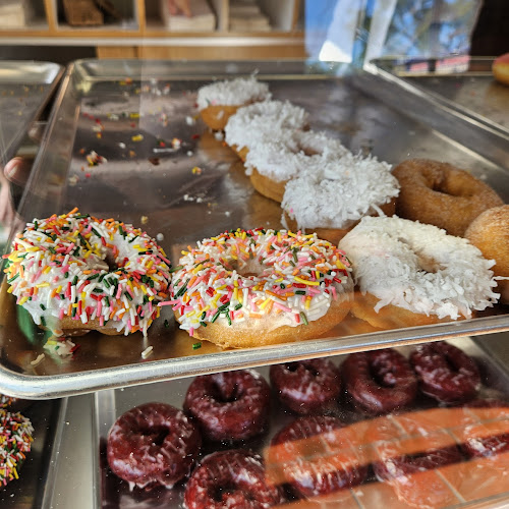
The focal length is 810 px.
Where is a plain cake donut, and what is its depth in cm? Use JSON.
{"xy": [442, 194], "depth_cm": 61.7}
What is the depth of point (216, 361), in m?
0.45
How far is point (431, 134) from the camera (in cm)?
71.1
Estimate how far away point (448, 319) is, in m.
0.50
